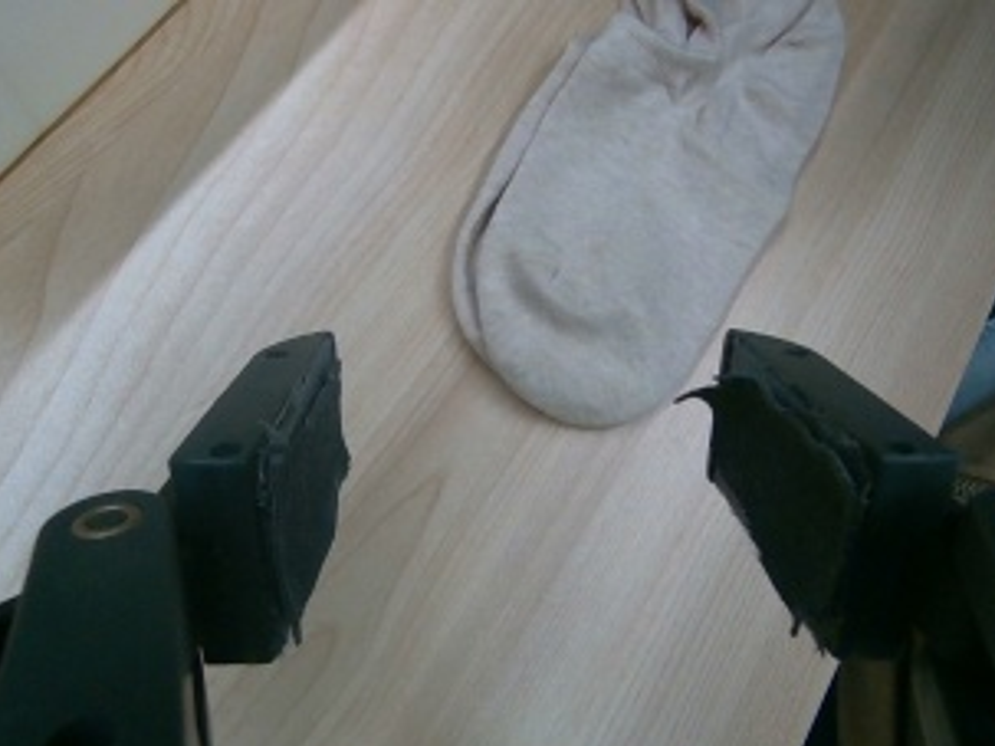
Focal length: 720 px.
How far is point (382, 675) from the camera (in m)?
0.184
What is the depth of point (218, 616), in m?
0.080
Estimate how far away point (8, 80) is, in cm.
18.1
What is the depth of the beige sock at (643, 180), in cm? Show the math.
Actual span: about 9.1 cm
Edges: (522, 110), (761, 249)
Apparent span = sqrt((761 - 522)^2 + (249 - 110)^2) = 276 px
Distance from the camera = focal length * actual span / apparent span = 720 * 9.1 / 276 = 23.7 cm
